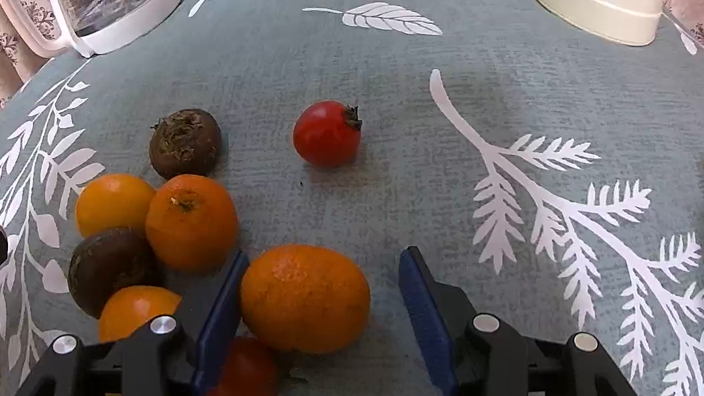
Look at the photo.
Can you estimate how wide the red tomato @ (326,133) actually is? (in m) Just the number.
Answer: 0.029
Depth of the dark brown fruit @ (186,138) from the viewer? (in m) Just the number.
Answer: 0.164
